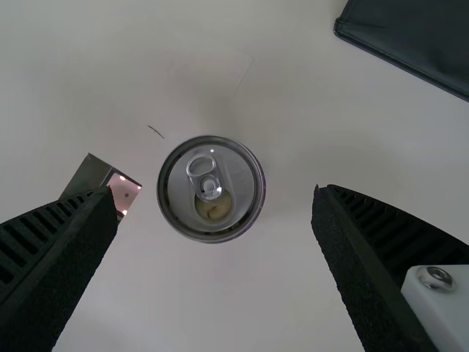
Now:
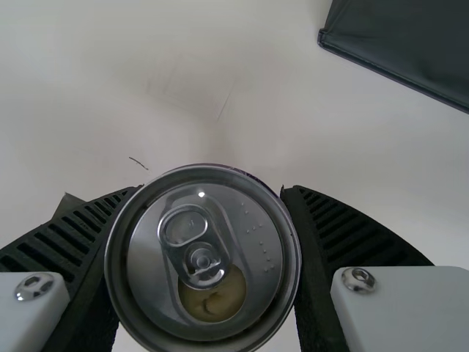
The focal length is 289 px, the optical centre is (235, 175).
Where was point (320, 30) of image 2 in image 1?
[336, 19]
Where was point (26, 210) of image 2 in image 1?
[53, 166]
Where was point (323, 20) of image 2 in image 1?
[340, 10]
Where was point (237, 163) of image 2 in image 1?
[247, 138]
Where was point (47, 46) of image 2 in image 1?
[85, 22]
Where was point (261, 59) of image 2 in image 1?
[279, 44]
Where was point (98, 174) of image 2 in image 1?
[119, 138]
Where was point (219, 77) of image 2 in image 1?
[237, 58]
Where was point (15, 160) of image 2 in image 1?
[48, 121]
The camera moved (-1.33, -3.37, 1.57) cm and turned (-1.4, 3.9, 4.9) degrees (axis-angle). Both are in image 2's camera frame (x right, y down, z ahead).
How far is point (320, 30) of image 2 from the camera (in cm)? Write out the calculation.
In image 1: (336, 19)
Lens distortion: small
Without the rotation = (336, 19) rotated by (1.4, -3.9, -4.9) degrees = (302, 6)
Disparity in y = 6 - 30 = -24 px
Pixels from centre = 6 - 175 = -169 px
Depth = (focal length * move down - pixels from centre * move ahead) / disparity = (289 * (-3.37) - (-169) * 1.57) / (-24) = (-973.93 - (-265.33)) / (-24) = -708.6 / (-24) = 29.5 cm
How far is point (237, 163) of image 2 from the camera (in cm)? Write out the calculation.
In image 1: (247, 138)
Lens distortion: small
Without the rotation = (247, 138) rotated by (1.4, -3.9, -4.9) degrees = (224, 131)
Disparity in y = 131 - 163 = -32 px
Pixels from centre = 131 - 175 = -44 px
Depth = (focal length * move down - pixels from centre * move ahead) / disparity = (289 * (-3.37) - (-44) * 1.57) / (-32) = (-973.93 - (-69.08)) / (-32) = -904.85 / (-32) = 28.3 cm
